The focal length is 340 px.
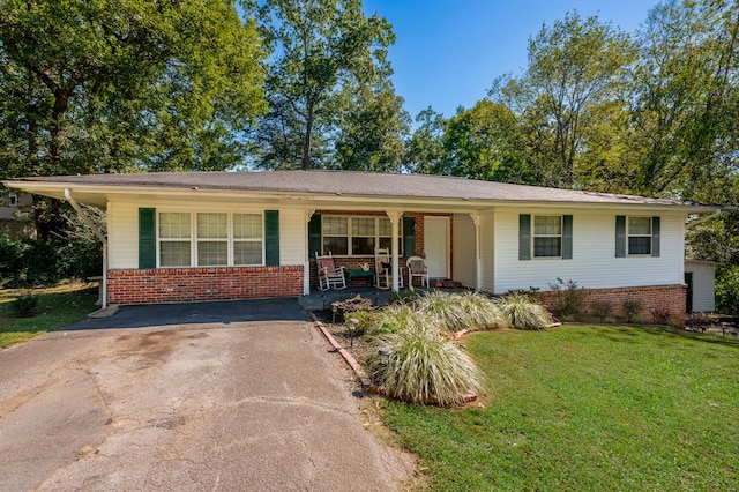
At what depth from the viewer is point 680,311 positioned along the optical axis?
1056 cm

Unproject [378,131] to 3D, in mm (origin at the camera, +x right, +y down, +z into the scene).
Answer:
(551, -7313, 21562)

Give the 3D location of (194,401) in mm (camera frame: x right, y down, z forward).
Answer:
(-1730, 1536, 3350)

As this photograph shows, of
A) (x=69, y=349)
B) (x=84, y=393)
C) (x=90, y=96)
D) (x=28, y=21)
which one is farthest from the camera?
(x=90, y=96)

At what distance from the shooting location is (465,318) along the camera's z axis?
6.60m

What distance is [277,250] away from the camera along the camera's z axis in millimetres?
8477

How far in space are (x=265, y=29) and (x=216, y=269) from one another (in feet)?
64.4

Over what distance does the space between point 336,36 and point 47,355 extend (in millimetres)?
22227

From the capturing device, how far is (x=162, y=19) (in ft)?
46.9

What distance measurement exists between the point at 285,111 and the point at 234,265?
16873 mm

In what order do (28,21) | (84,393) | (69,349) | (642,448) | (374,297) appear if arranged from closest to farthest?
1. (642,448)
2. (84,393)
3. (69,349)
4. (374,297)
5. (28,21)

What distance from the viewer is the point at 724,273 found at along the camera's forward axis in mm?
13375

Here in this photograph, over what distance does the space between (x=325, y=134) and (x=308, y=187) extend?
1658 centimetres

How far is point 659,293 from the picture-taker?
10453 millimetres

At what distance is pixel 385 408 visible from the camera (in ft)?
11.0

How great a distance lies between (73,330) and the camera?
5758 millimetres

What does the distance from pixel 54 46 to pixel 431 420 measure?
699 inches

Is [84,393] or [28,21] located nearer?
[84,393]

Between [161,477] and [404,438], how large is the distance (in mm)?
1783

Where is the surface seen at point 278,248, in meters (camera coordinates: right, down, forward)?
(-2.27, 0.07, 8.49)

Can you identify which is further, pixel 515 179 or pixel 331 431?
pixel 515 179

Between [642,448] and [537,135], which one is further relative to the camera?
[537,135]

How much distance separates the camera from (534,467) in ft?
8.27
